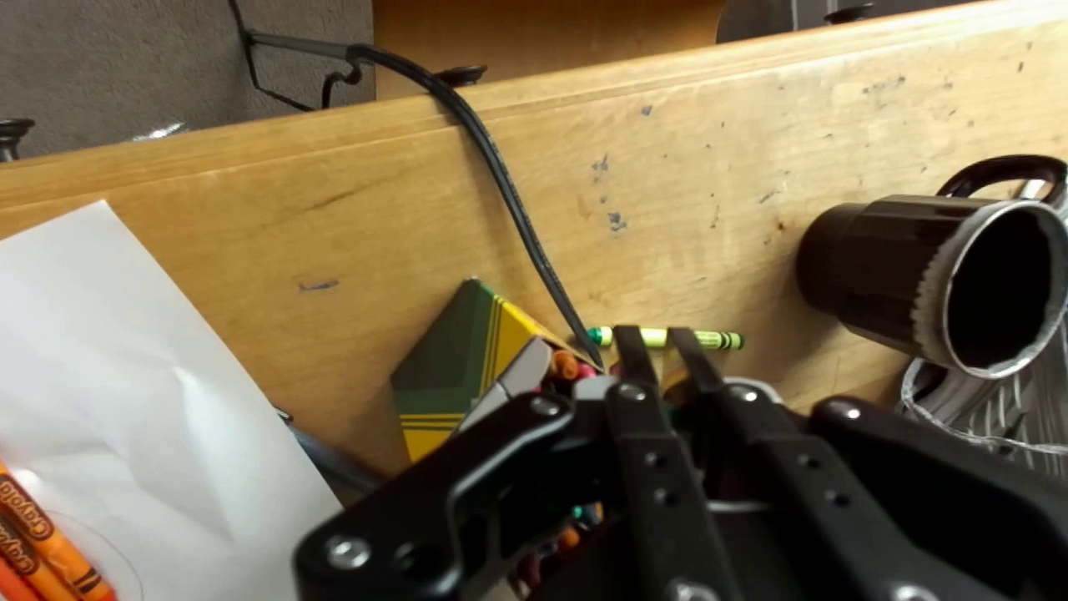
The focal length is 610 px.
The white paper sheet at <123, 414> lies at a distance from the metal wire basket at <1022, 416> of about 39.1 cm.
